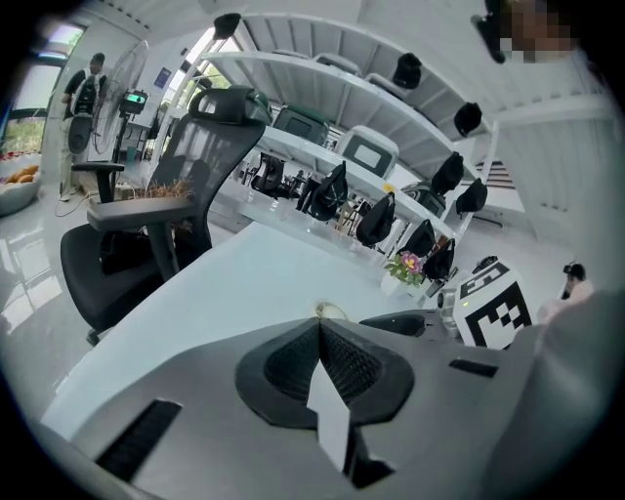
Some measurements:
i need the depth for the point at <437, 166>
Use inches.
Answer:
About 31.1 in.
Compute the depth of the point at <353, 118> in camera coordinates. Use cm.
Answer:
About 80.7 cm.
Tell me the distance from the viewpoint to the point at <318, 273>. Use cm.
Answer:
About 38.2 cm.
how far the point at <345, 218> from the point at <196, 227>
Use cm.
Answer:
approx 258.2 cm
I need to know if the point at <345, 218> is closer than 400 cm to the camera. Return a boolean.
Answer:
True
